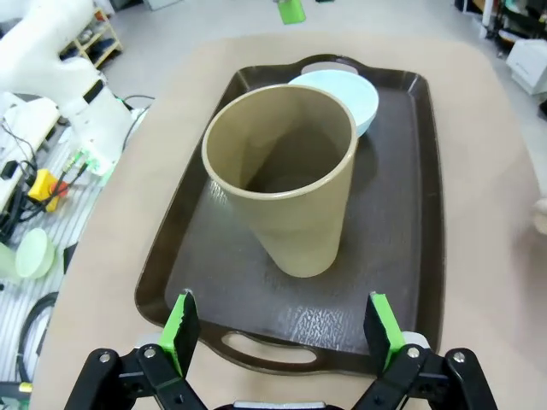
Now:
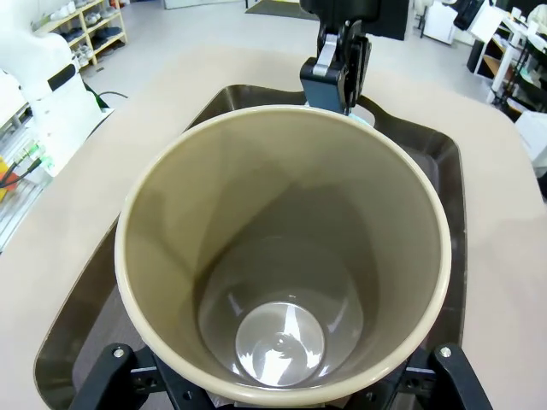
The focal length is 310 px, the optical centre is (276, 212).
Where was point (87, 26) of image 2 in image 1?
[81, 43]
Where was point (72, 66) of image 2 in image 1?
[100, 81]
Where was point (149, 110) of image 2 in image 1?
[179, 101]
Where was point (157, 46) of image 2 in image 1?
[153, 47]
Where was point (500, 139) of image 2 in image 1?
[469, 68]
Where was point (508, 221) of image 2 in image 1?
[479, 131]
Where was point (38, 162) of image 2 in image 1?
[84, 167]
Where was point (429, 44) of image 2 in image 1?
out of view
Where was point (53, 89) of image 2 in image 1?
[88, 102]
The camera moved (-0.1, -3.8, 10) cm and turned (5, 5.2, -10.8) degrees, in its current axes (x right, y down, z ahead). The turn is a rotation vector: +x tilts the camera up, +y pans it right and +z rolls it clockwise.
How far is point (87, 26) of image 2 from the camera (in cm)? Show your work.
Match in image 1: (81, 43)
Lens distortion: too large to triangulate
Estimated depth ≈ 208.6 cm
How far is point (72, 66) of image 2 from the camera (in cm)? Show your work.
Match in image 1: (100, 81)
Lens distortion: too large to triangulate
Estimated depth ≈ 39.7 cm
